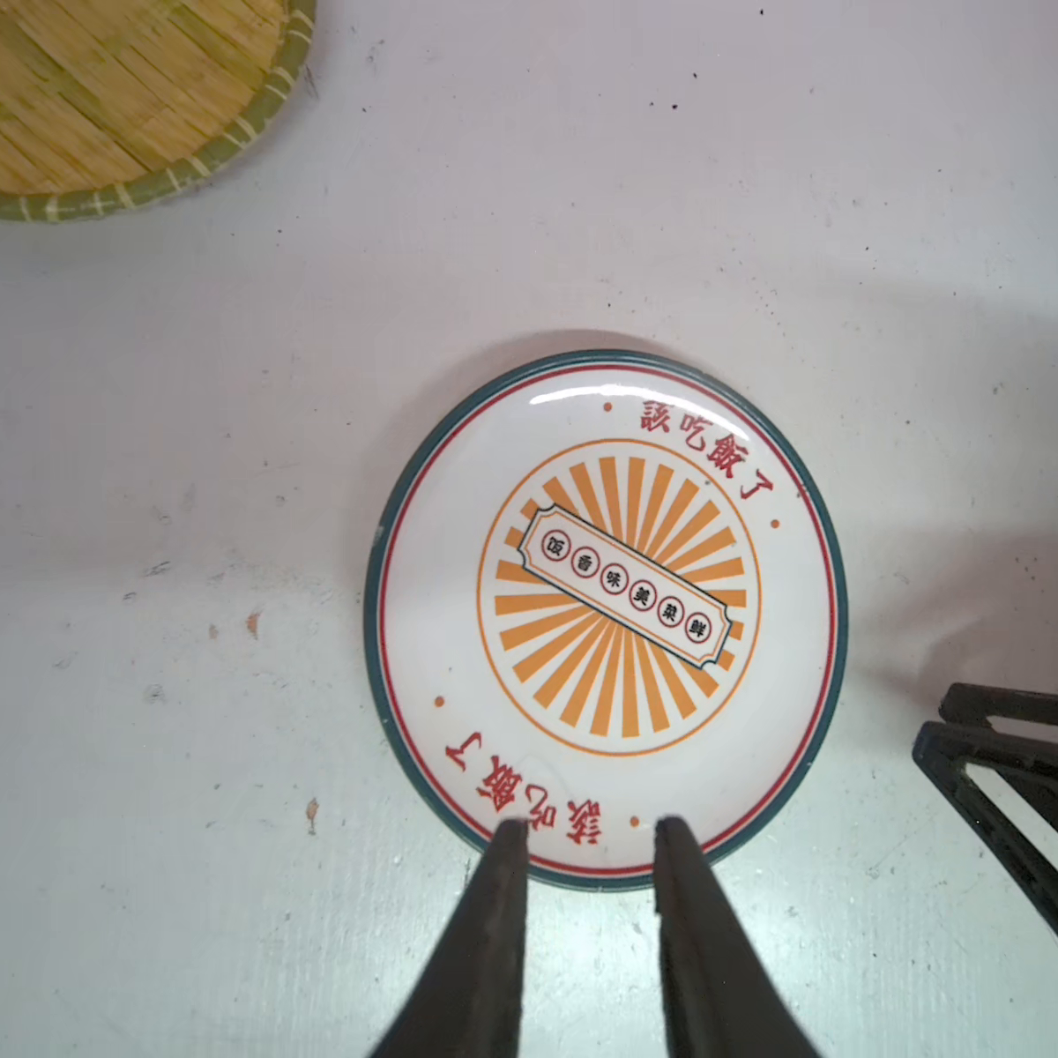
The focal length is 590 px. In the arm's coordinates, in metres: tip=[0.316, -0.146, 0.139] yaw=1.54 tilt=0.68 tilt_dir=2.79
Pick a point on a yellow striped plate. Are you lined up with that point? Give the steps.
Yellow striped plate: at (15, 90)
Where the gripper would land if lowered vertically: (506, 730)
Gap right in the picture ≈ -0.170 m
Gap up in the picture ≈ 0.201 m
Picture right, in the arm's axes = (cos(yaw), sin(yaw)) = (cos(1.54), sin(1.54)) = (0.031, 1.000)
Picture up, in the arm's axes = (-sin(yaw), cos(yaw)) = (-1.000, 0.031)
Move = gap right × picture right + gap up × picture up = -0.170 × (0.031, 1.000) + 0.201 × (-1.000, 0.031) = (-0.206, -0.164) m
Goal = tip + move = (0.316, -0.146) + (-0.206, -0.164) = (0.110, -0.310) m
Distance to move = √((-0.206)² + (-0.164)²) = 0.263 m
Lined up (within 0.02 m)? 0.263 ≥ 0.02, so no
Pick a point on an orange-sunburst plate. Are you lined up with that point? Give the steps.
Orange-sunburst plate: at (606, 604)
Where the gripper would land if lowered vertically: (506, 730)
Gap right in the picture ≈ 0.038 m
Gap up in the picture ≈ 0.043 m
Picture right, in the arm's axes = (cos(yaw), sin(yaw)) = (cos(1.54), sin(1.54)) = (0.031, 1.000)
Picture up, in the arm's axes = (-sin(yaw), cos(yaw)) = (-1.000, 0.031)
Move = gap right × picture right + gap up × picture up = 0.038 × (0.031, 1.000) + 0.043 × (-1.000, 0.031) = (-0.042, 0.039) m
Goal = tip + move = (0.316, -0.146) + (-0.042, 0.039) = (0.274, -0.107) m
Distance to move = √((-0.042)² + 0.039²) = 0.057 m
Lined up (within 0.02 m)? 0.057 ≥ 0.02, so no
